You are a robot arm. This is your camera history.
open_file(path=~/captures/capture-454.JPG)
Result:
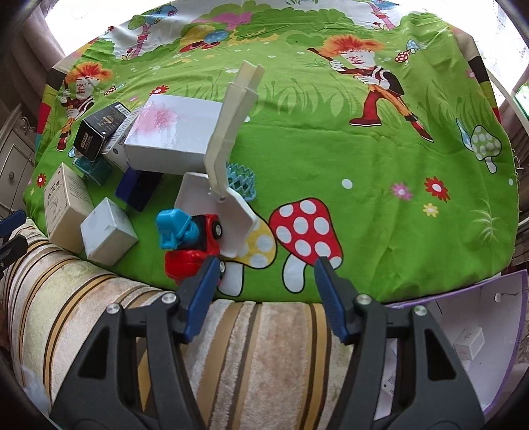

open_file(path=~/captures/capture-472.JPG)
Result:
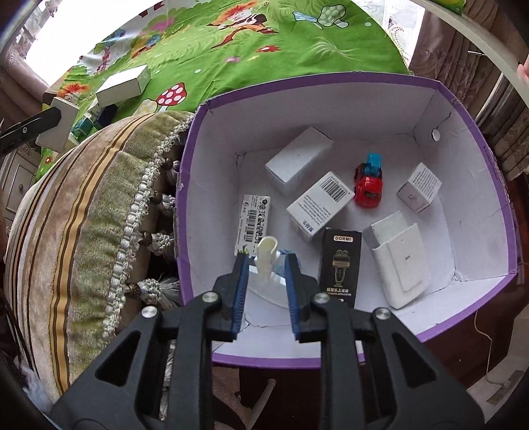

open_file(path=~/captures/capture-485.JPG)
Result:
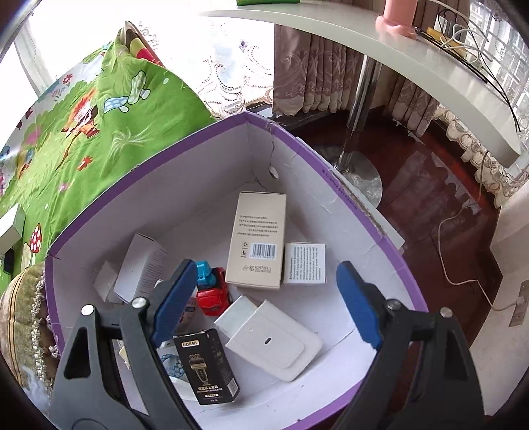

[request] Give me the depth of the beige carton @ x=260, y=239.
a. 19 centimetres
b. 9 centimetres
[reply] a
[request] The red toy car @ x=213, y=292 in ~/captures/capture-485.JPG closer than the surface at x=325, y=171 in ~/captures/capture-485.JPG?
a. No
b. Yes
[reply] a
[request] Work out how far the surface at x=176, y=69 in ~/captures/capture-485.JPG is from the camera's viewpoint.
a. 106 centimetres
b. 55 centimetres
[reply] b
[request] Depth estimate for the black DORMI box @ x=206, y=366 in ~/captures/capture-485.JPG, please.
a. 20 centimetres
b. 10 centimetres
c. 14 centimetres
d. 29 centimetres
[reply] c
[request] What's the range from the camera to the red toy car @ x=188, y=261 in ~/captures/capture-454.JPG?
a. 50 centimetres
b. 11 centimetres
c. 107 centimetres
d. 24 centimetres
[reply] b
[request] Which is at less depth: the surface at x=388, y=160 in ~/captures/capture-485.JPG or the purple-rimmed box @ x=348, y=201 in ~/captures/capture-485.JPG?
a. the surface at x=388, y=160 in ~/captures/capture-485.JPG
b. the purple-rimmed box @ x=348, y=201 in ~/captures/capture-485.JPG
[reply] b
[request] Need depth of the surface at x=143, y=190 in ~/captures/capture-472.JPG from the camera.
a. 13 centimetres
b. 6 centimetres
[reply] a
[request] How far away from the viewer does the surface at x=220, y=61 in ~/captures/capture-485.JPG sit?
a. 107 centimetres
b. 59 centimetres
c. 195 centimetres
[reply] b
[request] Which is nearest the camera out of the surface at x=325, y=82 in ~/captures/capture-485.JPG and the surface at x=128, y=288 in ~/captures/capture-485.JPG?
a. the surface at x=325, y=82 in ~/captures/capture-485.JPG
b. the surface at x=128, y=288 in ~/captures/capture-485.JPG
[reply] b
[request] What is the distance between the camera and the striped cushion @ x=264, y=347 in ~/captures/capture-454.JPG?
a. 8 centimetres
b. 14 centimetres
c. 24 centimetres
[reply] a
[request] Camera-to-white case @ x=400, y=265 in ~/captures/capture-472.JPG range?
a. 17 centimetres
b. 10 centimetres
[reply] a
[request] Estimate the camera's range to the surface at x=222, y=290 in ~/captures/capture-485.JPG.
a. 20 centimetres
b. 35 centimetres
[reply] a
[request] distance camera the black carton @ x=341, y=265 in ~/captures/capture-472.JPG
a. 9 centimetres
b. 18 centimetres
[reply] b
